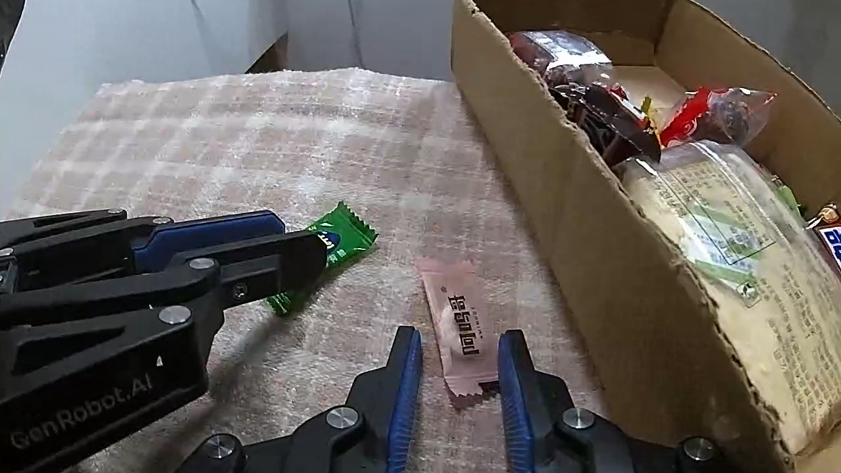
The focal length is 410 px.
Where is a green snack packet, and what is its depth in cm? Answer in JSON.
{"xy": [348, 237], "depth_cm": 14.7}
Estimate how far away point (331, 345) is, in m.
0.125
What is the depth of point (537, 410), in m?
0.082
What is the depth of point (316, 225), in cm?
15.0
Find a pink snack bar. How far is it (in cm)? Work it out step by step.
Position in the image: (465, 338)
Endpoints: (435, 331), (486, 318)
Size in the image = √((486 - 435)² + (331 - 318)²) = 53 px
Physical size ≈ 1.7 cm
Distance = focal length × physical size / size in the image = 410 × 1.7 / 53 = 13.2 cm
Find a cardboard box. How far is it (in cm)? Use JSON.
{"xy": [670, 370], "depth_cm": 7.7}
